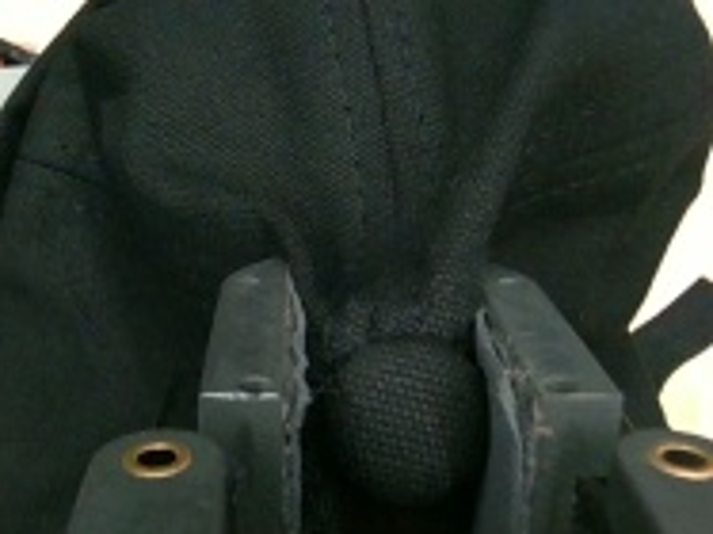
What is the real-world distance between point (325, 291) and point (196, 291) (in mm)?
26

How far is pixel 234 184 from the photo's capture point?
0.400ft

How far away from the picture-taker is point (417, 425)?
94 millimetres

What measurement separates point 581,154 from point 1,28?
1.557 feet

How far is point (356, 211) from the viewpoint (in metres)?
0.114

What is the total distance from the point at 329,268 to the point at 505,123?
0.107 ft

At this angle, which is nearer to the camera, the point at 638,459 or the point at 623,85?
the point at 638,459

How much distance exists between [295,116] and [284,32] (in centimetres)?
1.8

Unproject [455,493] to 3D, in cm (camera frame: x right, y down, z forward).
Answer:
(1.1, 2.6, 9.7)

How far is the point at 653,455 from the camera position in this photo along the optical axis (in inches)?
2.92

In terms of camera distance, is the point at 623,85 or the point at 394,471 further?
the point at 623,85

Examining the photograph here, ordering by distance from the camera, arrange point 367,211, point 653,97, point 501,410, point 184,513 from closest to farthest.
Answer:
point 184,513, point 501,410, point 367,211, point 653,97

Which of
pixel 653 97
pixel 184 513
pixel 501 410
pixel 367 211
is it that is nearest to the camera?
pixel 184 513

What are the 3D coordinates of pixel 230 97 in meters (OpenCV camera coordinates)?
(-0.020, -0.027, 0.131)

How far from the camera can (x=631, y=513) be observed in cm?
6.9

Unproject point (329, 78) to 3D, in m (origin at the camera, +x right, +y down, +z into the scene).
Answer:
(-0.004, -0.028, 0.125)

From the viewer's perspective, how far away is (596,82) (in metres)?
0.131

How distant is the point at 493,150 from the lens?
0.118m

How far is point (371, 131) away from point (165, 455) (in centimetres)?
6.1

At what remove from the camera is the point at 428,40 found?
126mm

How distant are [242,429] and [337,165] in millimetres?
50

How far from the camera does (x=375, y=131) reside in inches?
4.68
